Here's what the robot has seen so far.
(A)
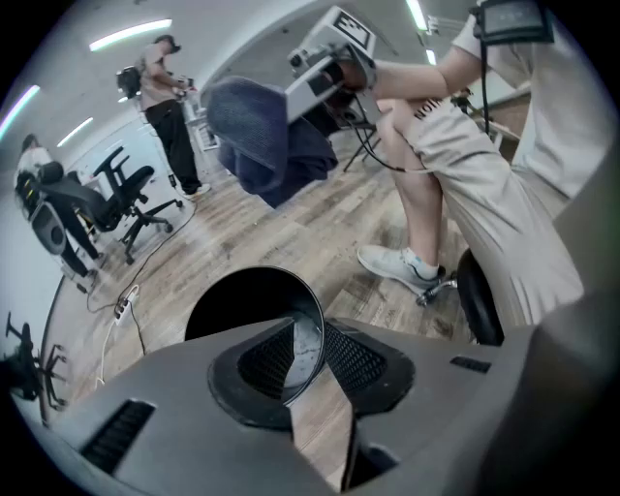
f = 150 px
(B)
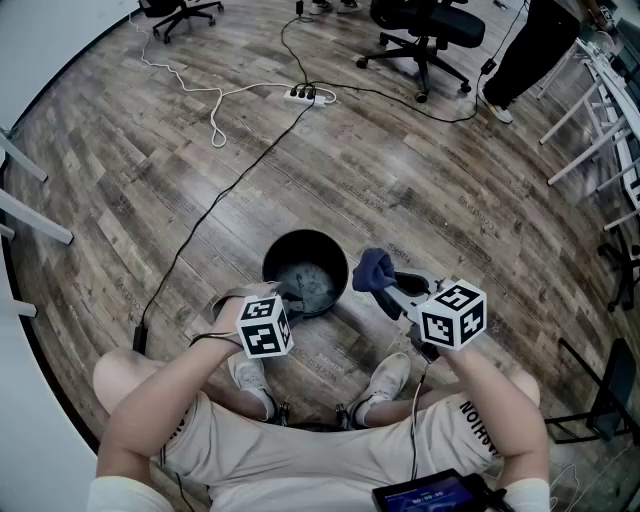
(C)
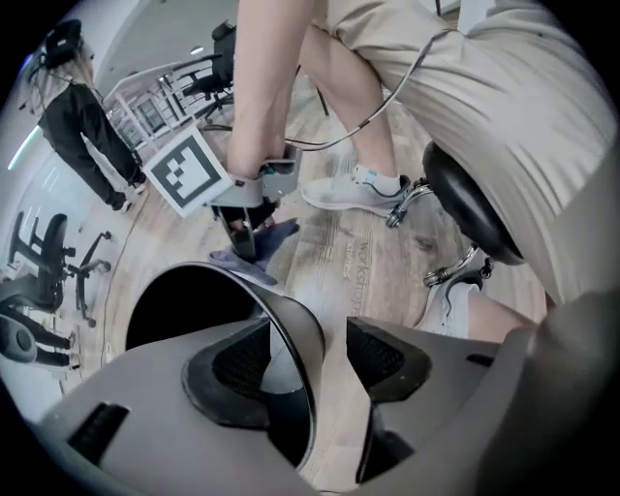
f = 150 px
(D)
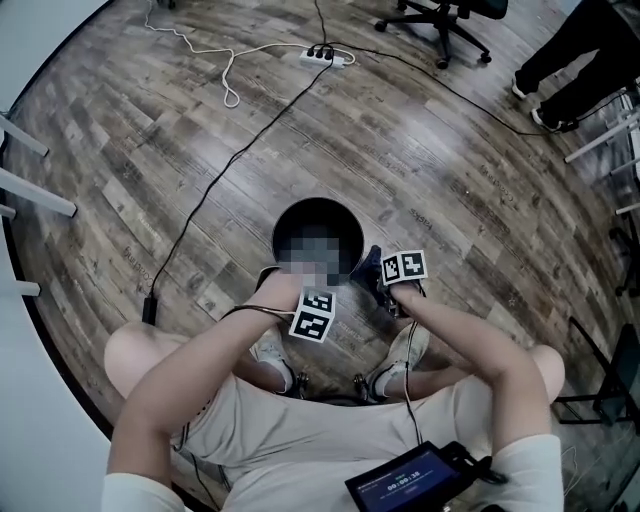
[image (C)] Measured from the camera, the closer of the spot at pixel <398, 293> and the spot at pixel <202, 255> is the spot at pixel <398, 293>.
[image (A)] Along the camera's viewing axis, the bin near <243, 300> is 10.7 in out.
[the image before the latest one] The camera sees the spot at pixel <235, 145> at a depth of 4.9 in.
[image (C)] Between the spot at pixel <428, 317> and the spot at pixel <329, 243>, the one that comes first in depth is the spot at pixel <428, 317>.
